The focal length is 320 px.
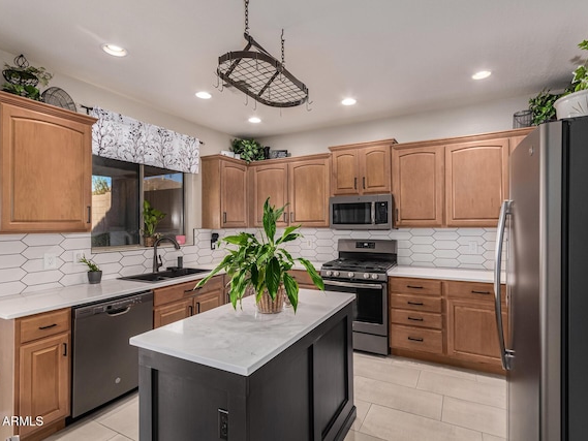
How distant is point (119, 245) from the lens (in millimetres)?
3380

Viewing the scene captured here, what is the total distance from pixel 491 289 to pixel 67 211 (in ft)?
12.2

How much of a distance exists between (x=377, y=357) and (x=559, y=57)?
3.18 m

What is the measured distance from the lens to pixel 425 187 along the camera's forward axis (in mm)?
3529

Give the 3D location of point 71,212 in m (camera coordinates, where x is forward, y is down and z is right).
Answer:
(2.55, -0.07, -1.75)

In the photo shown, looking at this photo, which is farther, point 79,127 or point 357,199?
point 357,199

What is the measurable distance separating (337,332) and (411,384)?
1.38 metres

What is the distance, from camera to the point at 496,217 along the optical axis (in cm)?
317

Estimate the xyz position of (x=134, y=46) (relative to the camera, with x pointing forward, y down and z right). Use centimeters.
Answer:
(238, -129, -118)

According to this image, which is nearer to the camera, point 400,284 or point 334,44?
point 334,44

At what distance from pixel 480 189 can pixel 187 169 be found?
10.9ft

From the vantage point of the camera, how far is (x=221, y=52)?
8.15 ft

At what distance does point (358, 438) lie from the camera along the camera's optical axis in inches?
83.8

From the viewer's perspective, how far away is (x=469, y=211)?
329 centimetres

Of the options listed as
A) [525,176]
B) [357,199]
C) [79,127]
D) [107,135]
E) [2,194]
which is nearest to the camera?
[525,176]

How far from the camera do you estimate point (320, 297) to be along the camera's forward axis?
2.15m

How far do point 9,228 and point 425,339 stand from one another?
143 inches

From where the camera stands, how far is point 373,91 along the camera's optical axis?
3.21 meters

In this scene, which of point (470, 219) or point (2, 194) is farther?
point (470, 219)

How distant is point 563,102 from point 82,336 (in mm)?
3067

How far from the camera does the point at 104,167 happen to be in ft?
10.7

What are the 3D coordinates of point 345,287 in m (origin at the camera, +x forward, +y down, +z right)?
(3.59, 0.76, 0.59)

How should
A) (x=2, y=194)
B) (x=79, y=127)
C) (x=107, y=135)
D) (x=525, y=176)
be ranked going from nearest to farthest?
(x=525, y=176) → (x=2, y=194) → (x=79, y=127) → (x=107, y=135)
